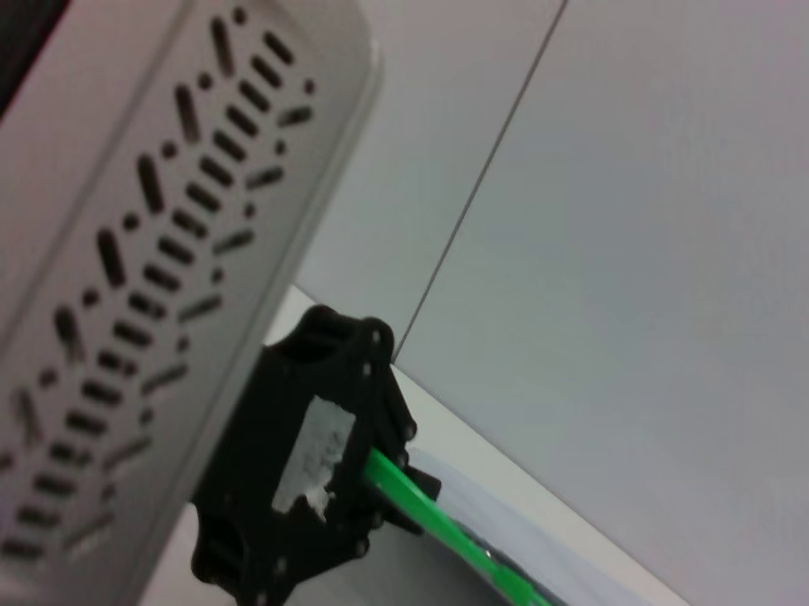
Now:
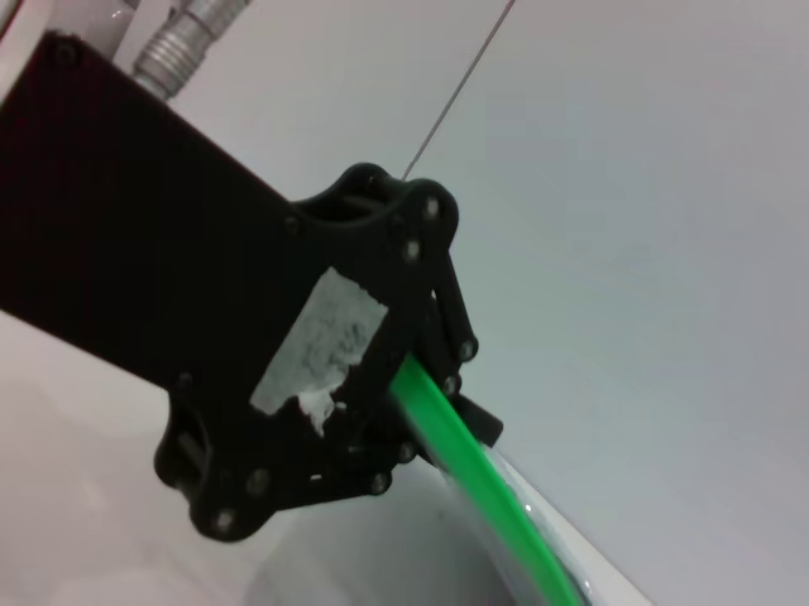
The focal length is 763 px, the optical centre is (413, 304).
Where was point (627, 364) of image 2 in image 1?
[682, 414]
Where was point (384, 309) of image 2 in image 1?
moved
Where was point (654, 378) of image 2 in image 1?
[710, 426]
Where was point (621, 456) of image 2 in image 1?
[687, 505]
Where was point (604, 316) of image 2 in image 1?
[653, 368]
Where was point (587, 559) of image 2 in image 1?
out of view
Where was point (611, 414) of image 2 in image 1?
[672, 465]
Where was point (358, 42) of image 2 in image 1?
[385, 129]
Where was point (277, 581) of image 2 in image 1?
out of view
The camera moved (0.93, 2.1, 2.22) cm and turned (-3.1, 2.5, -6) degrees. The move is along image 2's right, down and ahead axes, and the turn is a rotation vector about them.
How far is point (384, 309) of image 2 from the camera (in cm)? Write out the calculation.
In image 1: it moved, so can't triangulate
Depth by eye ≈ 11.4 cm
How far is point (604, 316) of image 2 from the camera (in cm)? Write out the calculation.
In image 1: (653, 368)
Lens distortion: small
With the camera's turn undone = (653, 368) rotated by (3.1, -2.5, 6) degrees = (610, 349)
Shift in y = 349 − 316 = 33 px
Pixels from centre = 349 − 304 = 45 px
Depth = (focal length × move down − pixels from centre × move ahead) / shift = (763 × 2.1 − 45 × 2.22) / 33 = (1602.3 − 99.9) / 33 = 1502.4 / 33 = 45.5 cm
